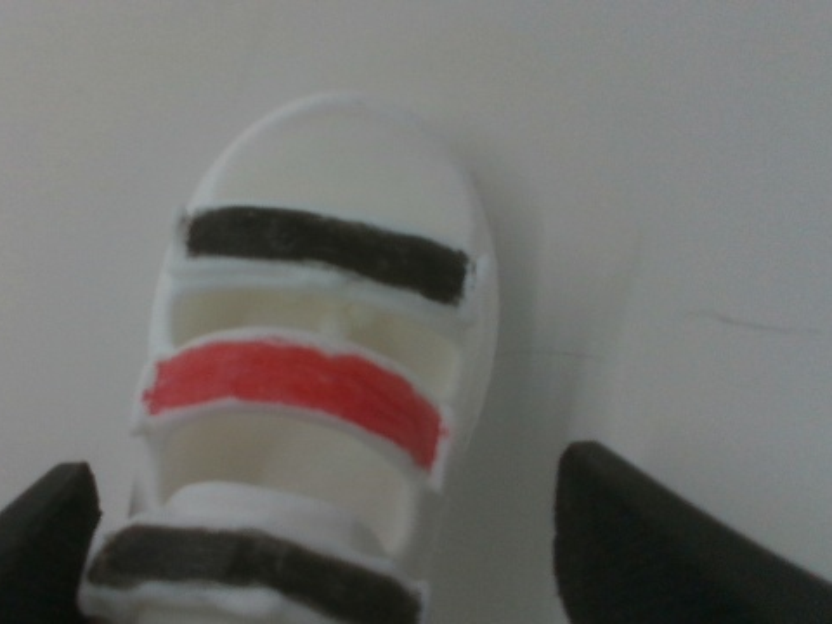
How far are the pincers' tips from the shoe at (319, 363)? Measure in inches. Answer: 1.3
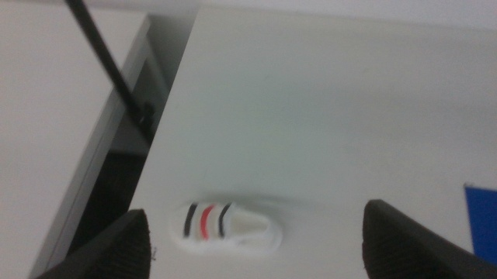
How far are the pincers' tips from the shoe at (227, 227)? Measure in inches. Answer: 10.4
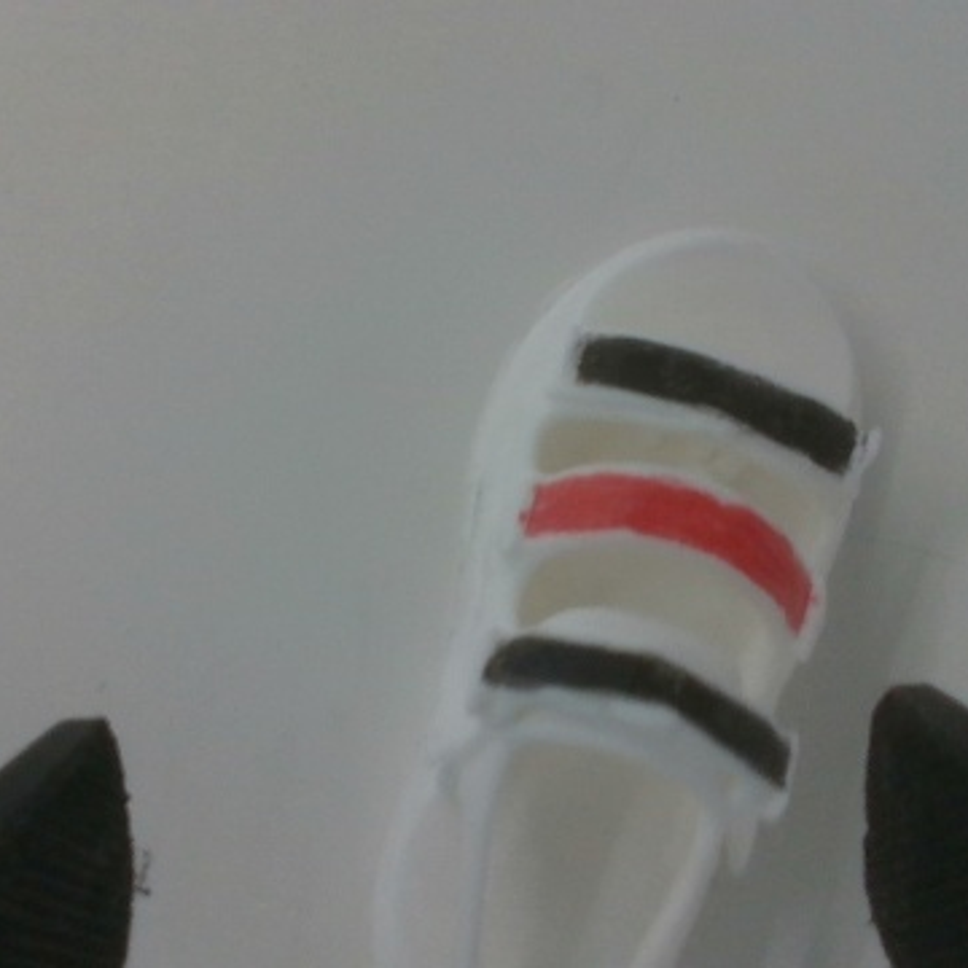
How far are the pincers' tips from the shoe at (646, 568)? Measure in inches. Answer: 1.7
